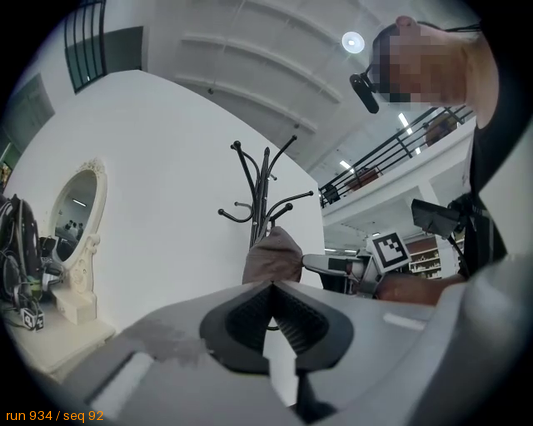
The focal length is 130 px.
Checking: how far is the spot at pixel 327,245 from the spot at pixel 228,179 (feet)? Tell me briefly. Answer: Roughly 17.3 ft in a straight line.
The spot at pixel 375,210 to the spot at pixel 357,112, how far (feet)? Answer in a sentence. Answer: I get 10.0 ft.
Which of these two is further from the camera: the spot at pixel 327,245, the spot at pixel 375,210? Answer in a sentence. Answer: That's the spot at pixel 327,245.
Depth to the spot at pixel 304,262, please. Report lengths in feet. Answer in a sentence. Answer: I'd say 0.8 ft.
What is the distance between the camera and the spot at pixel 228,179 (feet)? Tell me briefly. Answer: Roughly 2.5 ft from the viewpoint.
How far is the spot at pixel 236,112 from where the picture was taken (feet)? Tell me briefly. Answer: Roughly 12.4 ft.
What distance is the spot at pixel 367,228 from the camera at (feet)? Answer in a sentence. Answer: The camera is 11.7 ft from the spot at pixel 367,228.
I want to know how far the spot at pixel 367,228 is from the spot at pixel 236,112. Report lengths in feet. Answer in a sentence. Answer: The distance is about 20.2 ft.
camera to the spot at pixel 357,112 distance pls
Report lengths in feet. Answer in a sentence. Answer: Its depth is about 9.0 ft.
